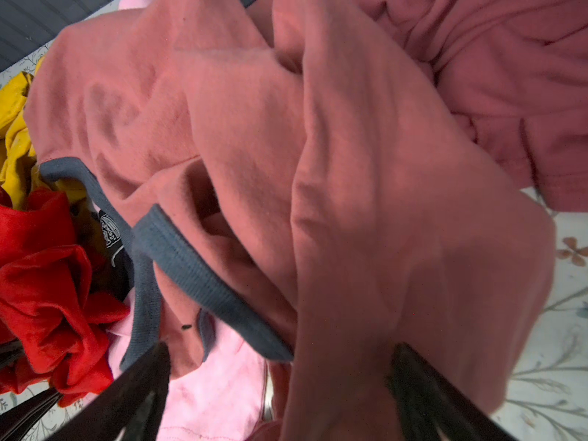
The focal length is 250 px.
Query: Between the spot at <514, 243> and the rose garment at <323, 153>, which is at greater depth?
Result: the spot at <514, 243>
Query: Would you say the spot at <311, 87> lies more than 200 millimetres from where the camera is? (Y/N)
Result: N
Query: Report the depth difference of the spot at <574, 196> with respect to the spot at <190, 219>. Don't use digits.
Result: forty-three millimetres
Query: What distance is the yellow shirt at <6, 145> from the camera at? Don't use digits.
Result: two hundred fifty-four millimetres
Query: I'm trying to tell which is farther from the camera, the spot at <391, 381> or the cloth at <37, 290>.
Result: the cloth at <37, 290>
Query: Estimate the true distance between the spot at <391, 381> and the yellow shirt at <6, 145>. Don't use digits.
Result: four hundred nine millimetres
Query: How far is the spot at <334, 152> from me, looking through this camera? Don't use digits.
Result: ninety-four millimetres
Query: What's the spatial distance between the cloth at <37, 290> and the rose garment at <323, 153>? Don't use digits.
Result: two hundred millimetres
